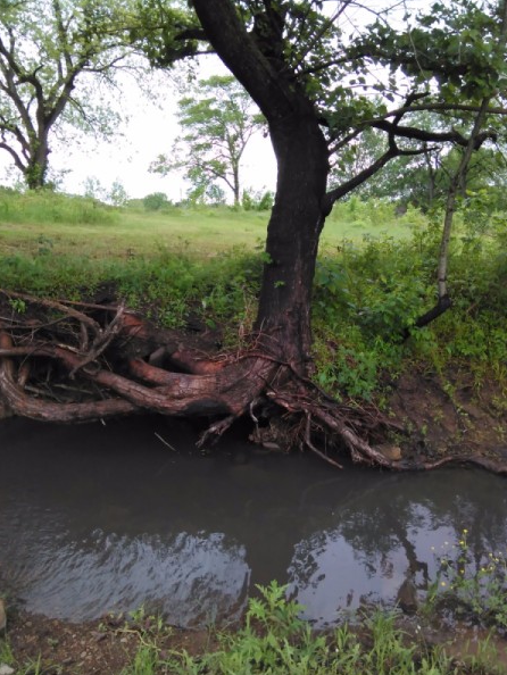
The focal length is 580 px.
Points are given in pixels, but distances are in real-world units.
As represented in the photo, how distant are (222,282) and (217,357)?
1284 millimetres

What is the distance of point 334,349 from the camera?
672 cm

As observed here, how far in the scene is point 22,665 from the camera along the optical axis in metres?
3.28

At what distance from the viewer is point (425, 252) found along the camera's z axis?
8448 mm

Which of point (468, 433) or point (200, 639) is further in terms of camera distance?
point (468, 433)

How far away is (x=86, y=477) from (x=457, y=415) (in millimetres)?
4136

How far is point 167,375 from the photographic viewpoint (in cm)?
619

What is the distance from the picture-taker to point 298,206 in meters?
6.37

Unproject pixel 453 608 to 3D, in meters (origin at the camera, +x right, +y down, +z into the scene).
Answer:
(1.37, 1.86, 3.98)

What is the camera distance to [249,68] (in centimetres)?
581

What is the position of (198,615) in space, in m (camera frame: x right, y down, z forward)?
(-0.37, 1.89, 3.95)

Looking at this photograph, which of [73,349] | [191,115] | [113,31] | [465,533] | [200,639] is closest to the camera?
[200,639]

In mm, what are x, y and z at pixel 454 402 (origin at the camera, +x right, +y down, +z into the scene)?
(2337, 761, 6776)

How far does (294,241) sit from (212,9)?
2.39m

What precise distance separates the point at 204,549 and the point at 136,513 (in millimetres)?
793

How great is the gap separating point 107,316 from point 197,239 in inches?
168

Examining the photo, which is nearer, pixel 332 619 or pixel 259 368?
pixel 332 619

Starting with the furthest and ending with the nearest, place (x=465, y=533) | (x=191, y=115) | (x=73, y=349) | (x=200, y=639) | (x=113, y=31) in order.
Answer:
1. (x=191, y=115)
2. (x=113, y=31)
3. (x=73, y=349)
4. (x=465, y=533)
5. (x=200, y=639)

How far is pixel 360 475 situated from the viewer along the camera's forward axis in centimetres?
599

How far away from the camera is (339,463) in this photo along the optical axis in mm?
6204

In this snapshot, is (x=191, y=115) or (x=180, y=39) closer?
(x=180, y=39)

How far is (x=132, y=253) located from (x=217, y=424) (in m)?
3.55

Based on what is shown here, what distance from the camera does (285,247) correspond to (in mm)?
6443
